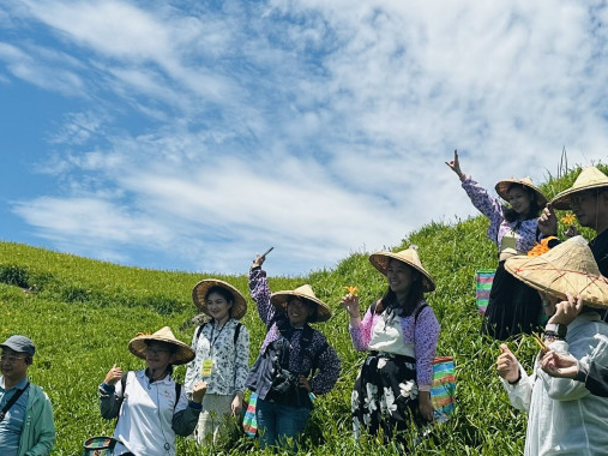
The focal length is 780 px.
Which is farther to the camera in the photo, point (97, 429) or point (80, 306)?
point (80, 306)

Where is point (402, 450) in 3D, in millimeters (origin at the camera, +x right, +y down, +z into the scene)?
(729, 1671, 5768)

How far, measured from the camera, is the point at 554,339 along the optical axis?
11.8 feet

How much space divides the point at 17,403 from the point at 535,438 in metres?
3.96

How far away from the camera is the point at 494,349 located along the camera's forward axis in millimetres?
7725

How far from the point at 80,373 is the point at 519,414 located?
8.83 metres

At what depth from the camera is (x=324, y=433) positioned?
679cm

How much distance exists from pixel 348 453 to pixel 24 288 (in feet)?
59.6

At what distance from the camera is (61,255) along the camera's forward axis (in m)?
29.5

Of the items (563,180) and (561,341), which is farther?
(563,180)

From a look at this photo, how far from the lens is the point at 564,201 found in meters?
5.50

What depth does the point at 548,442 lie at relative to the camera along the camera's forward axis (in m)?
3.47

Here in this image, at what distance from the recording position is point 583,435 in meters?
3.40

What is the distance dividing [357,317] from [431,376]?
0.71 m

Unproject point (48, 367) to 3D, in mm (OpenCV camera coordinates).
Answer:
(-4665, 2564, 13921)

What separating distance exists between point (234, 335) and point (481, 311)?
3175 millimetres

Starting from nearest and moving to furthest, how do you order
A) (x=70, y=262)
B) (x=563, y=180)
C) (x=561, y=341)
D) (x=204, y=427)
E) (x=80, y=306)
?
(x=561, y=341) < (x=204, y=427) < (x=563, y=180) < (x=80, y=306) < (x=70, y=262)

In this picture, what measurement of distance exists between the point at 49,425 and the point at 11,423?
304mm

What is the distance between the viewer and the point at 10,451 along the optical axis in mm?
5715

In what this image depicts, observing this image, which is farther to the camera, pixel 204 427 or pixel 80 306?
pixel 80 306

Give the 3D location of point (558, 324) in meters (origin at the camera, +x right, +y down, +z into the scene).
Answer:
(1.17, 0.45, 3.61)

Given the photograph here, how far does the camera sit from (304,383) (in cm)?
643

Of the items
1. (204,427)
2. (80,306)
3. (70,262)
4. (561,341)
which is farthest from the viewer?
(70,262)
